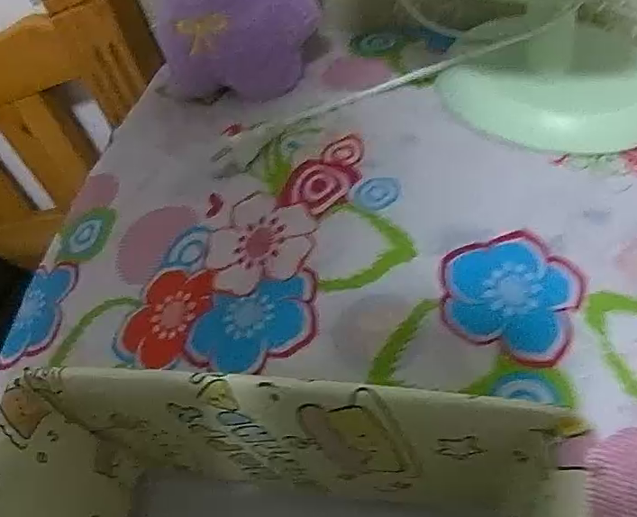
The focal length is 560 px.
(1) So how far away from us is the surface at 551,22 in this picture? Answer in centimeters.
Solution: 32.4 centimeters
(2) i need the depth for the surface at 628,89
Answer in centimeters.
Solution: 33.7 centimeters
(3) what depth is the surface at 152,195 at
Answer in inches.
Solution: 15.3 inches
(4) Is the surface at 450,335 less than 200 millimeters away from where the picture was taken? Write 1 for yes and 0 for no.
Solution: 0
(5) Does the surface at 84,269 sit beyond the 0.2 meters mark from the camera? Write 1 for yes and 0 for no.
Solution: 1
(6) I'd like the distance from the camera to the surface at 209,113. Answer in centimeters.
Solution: 44.1 centimeters
